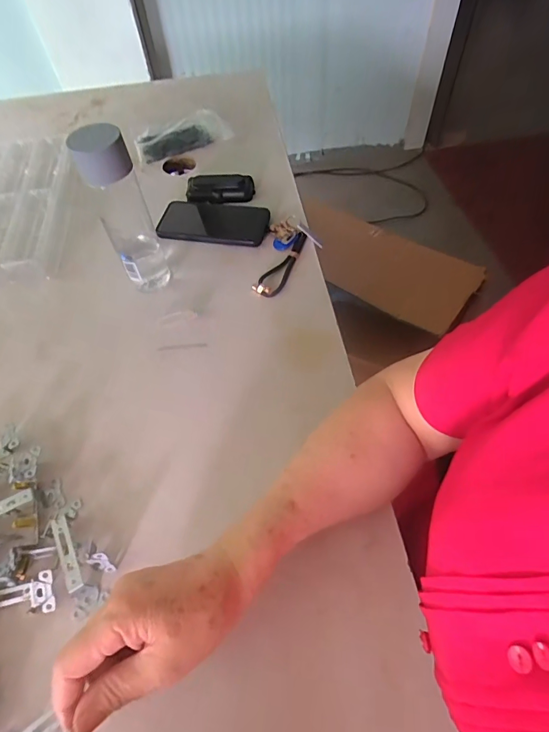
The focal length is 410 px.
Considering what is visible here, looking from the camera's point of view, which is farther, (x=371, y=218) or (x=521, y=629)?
(x=371, y=218)

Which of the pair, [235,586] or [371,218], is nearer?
[235,586]

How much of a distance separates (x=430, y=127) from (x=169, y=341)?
225.1cm

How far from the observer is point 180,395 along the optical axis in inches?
18.87

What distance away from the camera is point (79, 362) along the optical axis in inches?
20.19

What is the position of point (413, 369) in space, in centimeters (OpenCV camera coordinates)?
(12.9, 0.3, 38.3)

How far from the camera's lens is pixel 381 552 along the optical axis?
1.223ft

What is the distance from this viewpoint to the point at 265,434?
0.455m

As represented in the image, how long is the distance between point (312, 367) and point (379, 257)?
2.663 feet

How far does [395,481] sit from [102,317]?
0.416 m

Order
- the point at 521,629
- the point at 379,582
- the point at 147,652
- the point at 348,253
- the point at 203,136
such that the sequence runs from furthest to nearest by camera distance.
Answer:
the point at 348,253
the point at 203,136
the point at 379,582
the point at 147,652
the point at 521,629

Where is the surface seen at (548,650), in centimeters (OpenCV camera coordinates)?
(14.2, 14.8, 21.4)

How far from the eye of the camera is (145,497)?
415mm

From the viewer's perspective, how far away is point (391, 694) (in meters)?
0.326

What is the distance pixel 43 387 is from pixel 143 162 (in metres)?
0.484

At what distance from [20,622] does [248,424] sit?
10.67 inches

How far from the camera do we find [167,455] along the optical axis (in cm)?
43.7

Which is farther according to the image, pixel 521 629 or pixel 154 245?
pixel 154 245

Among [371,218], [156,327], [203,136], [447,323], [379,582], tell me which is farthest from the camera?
[371,218]

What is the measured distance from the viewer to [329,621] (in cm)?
35.8

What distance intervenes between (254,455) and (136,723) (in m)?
0.236

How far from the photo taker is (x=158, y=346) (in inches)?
20.49

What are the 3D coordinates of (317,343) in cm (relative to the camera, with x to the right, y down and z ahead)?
(5.3, -2.8, 51.4)
